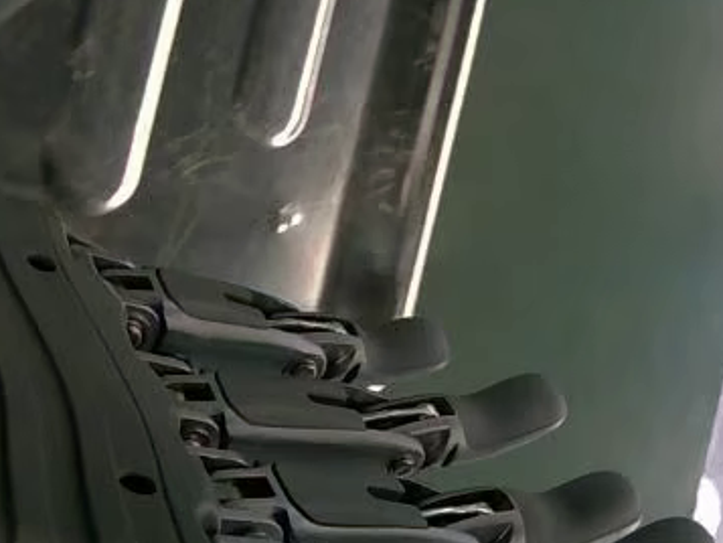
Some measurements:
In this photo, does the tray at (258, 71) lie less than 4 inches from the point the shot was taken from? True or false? false
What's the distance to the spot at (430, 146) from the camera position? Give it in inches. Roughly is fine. 11
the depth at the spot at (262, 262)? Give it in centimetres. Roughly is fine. 26
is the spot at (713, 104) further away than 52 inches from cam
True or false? false
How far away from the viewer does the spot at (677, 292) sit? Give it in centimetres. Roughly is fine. 54
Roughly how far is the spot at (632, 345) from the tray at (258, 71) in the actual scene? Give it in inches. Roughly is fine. 14
